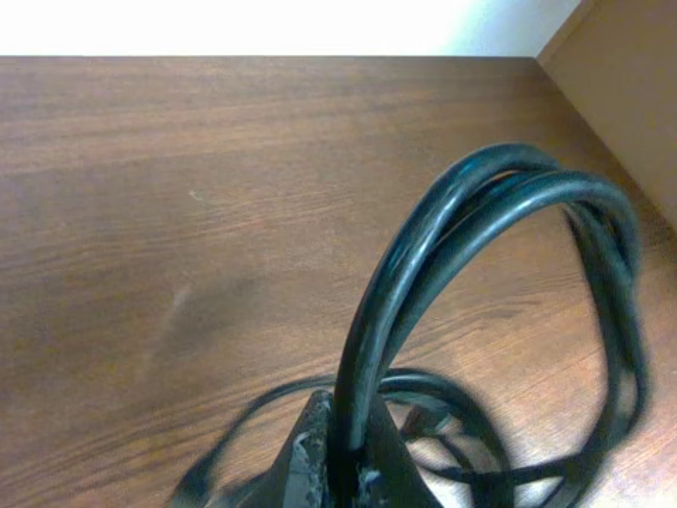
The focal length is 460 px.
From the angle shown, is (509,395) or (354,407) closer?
(354,407)

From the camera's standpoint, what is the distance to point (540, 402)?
0.46 metres

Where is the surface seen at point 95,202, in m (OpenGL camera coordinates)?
(-0.213, 0.045, -0.407)

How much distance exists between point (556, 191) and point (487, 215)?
0.02 m

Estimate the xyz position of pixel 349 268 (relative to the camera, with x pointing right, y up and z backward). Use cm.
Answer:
(1.1, -1.5, -46.1)

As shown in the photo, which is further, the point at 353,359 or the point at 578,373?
the point at 578,373

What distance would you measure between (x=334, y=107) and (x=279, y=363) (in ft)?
1.11

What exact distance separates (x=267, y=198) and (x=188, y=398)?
0.21 metres

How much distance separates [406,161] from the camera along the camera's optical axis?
0.57m

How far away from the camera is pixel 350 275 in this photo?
1.501 feet

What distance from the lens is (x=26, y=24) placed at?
0.44 meters

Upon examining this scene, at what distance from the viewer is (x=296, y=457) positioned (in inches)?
2.62

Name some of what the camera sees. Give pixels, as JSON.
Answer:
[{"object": "thin black flexible cables", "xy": [389, 284]}]

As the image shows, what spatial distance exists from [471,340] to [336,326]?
0.482ft

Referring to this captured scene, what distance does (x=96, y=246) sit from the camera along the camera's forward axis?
1.271 ft

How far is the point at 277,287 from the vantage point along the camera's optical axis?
42.4 centimetres

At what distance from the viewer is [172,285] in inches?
15.43

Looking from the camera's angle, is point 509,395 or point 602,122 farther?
point 602,122
